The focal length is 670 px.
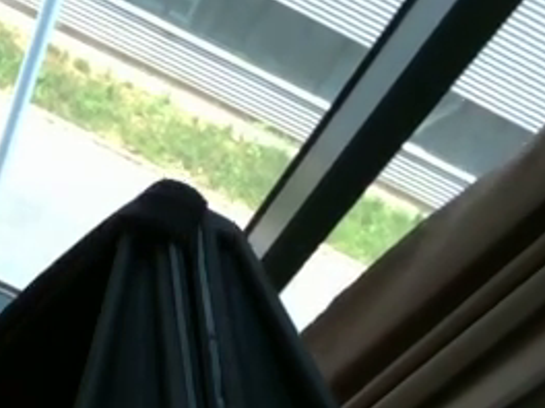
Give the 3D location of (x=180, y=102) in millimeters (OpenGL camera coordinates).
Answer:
(-151, 166, -1100)

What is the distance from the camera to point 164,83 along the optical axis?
107.8cm

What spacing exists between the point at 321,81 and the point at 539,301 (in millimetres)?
449

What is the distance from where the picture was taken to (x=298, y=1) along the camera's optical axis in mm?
999

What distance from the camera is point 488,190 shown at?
2.945 feet

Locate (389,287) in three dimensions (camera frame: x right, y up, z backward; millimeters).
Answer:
(162, -122, -1018)

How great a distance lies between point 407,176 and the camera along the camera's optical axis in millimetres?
1085

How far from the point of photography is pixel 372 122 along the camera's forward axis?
3.026ft

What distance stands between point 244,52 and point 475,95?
1.074ft

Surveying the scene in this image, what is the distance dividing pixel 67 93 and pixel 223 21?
0.29 meters

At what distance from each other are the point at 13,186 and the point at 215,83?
43.8cm

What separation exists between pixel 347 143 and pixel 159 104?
324 millimetres

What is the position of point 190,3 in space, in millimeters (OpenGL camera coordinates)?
(-122, 294, -1002)

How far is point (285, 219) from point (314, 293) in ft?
0.77

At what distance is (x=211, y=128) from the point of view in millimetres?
1130

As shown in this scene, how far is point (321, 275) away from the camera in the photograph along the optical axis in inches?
47.83

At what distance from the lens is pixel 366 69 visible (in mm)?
1031

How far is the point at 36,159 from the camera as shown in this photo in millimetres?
1162
